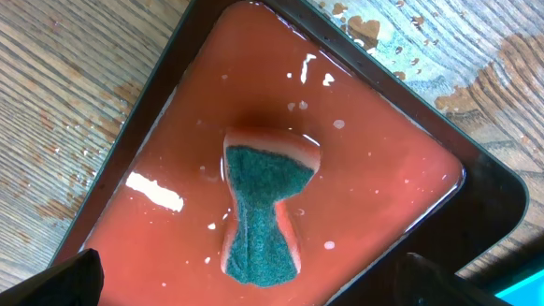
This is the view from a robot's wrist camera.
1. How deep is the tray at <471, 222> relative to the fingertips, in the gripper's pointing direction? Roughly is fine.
7 centimeters.
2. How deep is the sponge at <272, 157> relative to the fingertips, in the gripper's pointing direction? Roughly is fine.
7 centimeters.
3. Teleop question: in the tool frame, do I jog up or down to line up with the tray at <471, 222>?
Down.
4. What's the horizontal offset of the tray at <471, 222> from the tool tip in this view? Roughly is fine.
Right: 13 centimeters.
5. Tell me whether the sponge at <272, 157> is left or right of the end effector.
Right.
